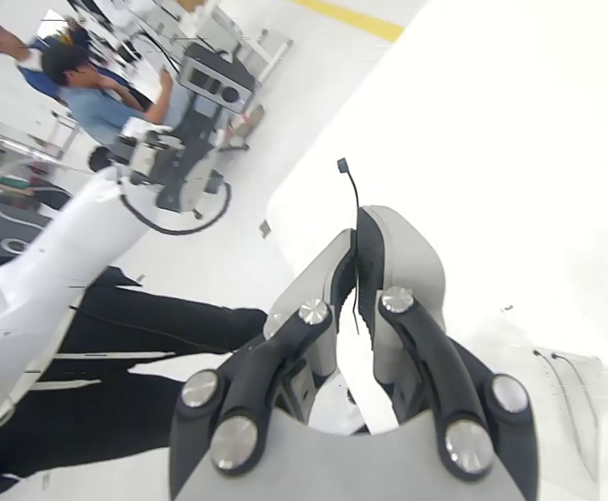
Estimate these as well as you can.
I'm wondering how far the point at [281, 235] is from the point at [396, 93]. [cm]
About 33.3 cm
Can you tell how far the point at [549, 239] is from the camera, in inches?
About 10.7 in
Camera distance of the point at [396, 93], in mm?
About 494 mm
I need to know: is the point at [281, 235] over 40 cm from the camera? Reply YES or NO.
YES
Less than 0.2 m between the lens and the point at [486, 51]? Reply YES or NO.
NO
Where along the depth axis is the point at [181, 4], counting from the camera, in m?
About 2.418 m
